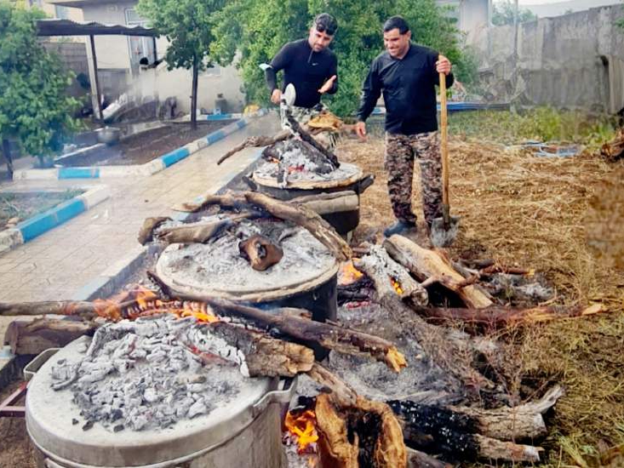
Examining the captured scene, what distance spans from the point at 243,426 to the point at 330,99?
11490 mm

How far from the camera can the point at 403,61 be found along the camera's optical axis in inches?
261

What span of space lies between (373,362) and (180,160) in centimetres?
1002

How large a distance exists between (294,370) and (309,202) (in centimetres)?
294

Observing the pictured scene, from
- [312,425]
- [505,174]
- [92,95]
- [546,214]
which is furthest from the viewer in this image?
[92,95]

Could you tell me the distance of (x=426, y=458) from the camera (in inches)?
126

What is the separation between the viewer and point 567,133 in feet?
39.9

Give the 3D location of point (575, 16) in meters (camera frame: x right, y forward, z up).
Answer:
(6.11, 13.09, 5.04)

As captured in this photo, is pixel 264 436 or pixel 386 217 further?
pixel 386 217

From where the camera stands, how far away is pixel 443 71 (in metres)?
6.33

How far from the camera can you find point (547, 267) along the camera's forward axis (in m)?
5.85

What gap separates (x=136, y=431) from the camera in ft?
7.83

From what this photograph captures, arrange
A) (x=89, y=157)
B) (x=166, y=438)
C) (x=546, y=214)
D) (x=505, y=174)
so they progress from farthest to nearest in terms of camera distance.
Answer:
(x=89, y=157) → (x=505, y=174) → (x=546, y=214) → (x=166, y=438)

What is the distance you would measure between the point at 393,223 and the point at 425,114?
1678mm

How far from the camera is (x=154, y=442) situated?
2334mm

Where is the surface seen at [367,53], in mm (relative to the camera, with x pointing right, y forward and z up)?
(1319, 13385, 4316)

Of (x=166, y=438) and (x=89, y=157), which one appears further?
(x=89, y=157)

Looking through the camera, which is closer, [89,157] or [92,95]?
[89,157]

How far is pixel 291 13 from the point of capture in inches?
506

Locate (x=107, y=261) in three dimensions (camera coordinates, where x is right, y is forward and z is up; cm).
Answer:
(-251, 683, -34)

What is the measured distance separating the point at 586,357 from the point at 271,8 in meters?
11.1

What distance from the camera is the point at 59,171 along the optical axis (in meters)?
11.2

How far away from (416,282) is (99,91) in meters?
14.3
